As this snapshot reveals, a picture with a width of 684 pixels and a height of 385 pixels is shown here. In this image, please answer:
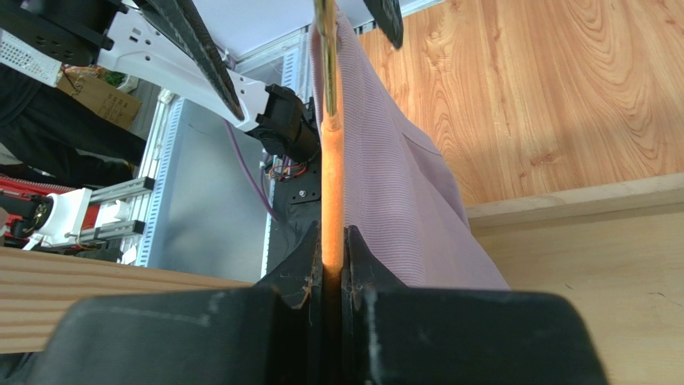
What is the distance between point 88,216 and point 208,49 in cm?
104.6

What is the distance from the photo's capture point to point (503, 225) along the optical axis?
0.411m

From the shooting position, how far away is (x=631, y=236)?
0.352m

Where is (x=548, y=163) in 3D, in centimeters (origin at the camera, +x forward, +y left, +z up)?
(42.0, -25.9, 3.4)

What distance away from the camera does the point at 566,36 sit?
46.0 cm

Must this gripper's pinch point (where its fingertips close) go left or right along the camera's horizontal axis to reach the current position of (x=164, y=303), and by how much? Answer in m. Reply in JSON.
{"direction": "left", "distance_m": 0.017}

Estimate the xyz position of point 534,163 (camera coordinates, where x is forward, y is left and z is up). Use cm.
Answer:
(42.8, -24.6, 3.5)

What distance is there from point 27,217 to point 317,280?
3.815 ft

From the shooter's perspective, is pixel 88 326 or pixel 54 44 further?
pixel 54 44

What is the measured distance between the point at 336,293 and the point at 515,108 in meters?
0.464

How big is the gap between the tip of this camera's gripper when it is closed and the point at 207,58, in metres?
0.084

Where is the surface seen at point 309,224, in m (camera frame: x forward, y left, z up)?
(0.569, 0.046, -0.054)

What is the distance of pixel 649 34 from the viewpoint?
0.410 meters

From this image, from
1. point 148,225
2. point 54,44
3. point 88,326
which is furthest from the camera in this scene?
point 148,225

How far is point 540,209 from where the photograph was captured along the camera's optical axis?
14.39 inches

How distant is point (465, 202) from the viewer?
0.456 metres

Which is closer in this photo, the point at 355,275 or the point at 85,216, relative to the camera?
the point at 355,275

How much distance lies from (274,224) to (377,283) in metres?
0.538

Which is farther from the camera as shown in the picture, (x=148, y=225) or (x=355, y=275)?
(x=148, y=225)

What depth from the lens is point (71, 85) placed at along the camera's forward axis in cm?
247.8

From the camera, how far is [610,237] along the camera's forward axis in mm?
361

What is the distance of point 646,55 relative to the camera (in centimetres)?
40.5

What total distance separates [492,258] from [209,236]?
532 mm

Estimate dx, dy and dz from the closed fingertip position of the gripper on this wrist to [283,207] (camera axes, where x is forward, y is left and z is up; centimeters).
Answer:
(46.1, 9.5, -1.1)

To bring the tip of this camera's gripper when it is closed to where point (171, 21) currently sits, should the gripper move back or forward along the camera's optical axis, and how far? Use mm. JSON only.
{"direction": "back", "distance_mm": 30}

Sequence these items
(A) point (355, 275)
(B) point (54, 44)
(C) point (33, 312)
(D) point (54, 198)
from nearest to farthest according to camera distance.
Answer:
(A) point (355, 275) → (C) point (33, 312) → (B) point (54, 44) → (D) point (54, 198)

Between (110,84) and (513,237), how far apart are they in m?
3.167
